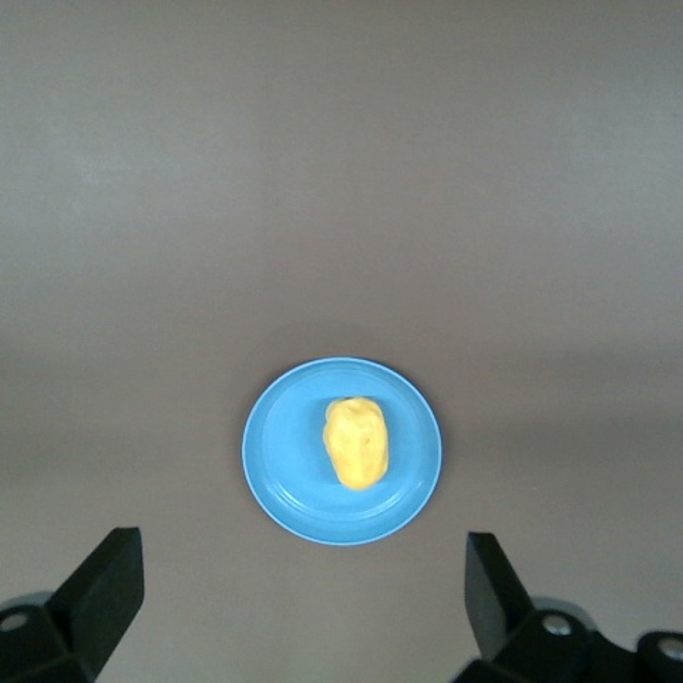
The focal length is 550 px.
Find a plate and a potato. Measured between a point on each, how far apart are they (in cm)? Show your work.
Plate: pixel (285, 477), depth ≈ 56.8 cm
Potato: pixel (356, 441), depth ≈ 50.8 cm
Gap across the image ≈ 8.6 cm
Depth gap = 56.8 - 50.8 = 6.0 cm
Straight-line distance = √(gap across the image² + depth gap²) = √(8.6² + 6.0²) = 10.5 cm
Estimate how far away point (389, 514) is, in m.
0.563
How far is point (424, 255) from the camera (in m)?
0.530
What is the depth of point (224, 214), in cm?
52.8
